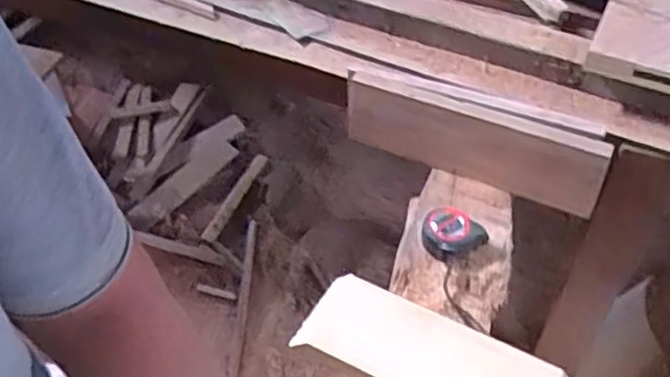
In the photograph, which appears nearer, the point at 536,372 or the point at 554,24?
the point at 536,372

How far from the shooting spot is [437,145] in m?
0.996

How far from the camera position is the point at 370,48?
1.117 m

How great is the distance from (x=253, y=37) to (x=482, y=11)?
0.392 meters

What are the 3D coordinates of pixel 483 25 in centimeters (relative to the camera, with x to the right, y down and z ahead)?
(23.7, -25.9, 109.2)

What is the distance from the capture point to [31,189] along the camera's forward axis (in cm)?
33.8

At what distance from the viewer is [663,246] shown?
65.49 inches

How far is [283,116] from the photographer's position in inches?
82.74

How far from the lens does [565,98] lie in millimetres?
1033

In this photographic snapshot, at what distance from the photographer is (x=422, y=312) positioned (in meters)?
0.815

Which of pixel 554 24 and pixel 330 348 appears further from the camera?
pixel 554 24

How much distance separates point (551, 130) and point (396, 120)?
0.222 meters

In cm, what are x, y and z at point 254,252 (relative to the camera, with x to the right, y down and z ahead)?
(-22.0, 17.4, 187.3)

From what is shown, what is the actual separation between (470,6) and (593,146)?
403 millimetres

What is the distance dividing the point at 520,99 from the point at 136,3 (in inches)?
27.71

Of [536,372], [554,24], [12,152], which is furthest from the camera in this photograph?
[554,24]

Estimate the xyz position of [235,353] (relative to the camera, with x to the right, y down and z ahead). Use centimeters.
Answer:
(-24.9, 41.3, 172.2)

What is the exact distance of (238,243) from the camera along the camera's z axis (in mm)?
1903

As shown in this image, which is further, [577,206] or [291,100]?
[291,100]

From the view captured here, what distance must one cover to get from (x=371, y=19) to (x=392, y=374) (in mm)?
625

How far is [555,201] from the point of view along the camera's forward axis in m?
0.946

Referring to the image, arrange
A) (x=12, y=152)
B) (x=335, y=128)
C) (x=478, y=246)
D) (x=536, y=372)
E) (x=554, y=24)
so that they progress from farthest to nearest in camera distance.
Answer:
(x=335, y=128)
(x=554, y=24)
(x=478, y=246)
(x=536, y=372)
(x=12, y=152)

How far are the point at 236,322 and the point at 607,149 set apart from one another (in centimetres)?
116.3
